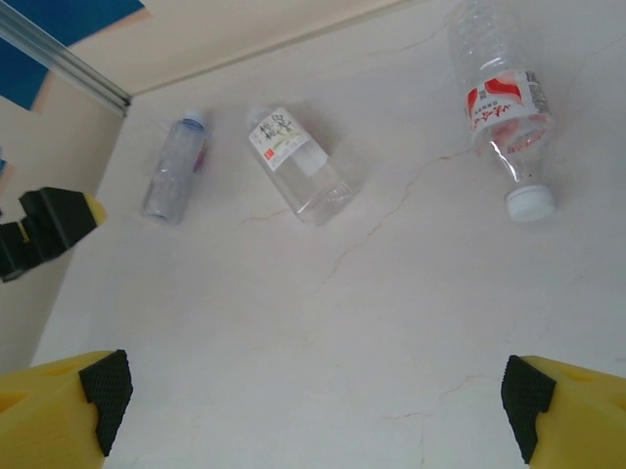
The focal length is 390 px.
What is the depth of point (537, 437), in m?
0.082
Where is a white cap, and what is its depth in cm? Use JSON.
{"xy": [531, 203], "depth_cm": 29.0}
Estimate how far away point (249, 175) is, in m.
0.530
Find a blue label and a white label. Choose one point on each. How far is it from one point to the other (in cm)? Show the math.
Blue label: at (176, 166), depth ≈ 55.3 cm
White label: at (279, 139), depth ≈ 45.1 cm
Offset in the image plane ≈ 15.7 cm
Depth offset = 55.3 - 45.1 = 10.2 cm
Total distance = √(offset in the image plane² + depth offset²) = √(15.7² + 10.2²) = 18.7 cm
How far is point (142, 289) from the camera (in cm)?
56.2
